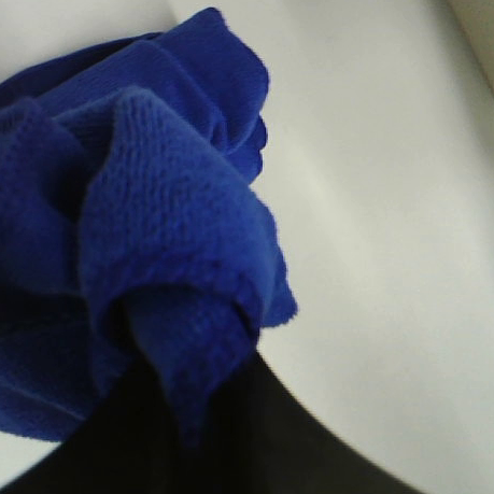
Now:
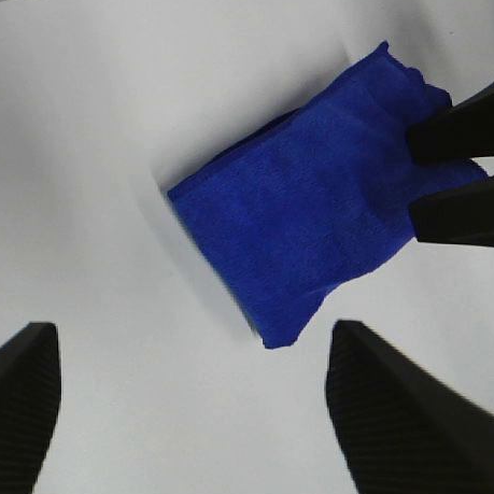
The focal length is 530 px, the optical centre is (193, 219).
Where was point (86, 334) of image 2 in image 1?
out of view
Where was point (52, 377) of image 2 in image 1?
on the gripper
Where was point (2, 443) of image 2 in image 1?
on the gripper
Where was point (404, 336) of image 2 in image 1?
hidden
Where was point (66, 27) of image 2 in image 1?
out of view
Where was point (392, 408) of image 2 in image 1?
on the gripper
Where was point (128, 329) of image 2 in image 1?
out of view
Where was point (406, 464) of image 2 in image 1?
on the gripper
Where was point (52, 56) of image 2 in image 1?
out of view
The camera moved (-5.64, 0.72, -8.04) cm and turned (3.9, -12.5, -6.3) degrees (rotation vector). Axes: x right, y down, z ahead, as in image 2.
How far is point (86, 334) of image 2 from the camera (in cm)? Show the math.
Same point in image 1: out of view, so can't triangulate
Depth ≈ 27.3 cm
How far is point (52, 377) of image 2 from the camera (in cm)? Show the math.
Same point in image 1: it moves with the camera, so can't triangulate
Depth ≈ 11.2 cm
